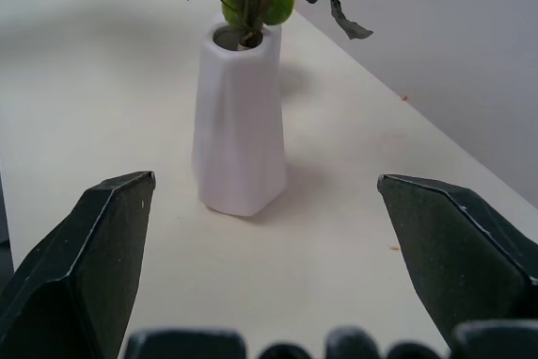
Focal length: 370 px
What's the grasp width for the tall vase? 60 millimeters
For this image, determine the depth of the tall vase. 251 millimeters
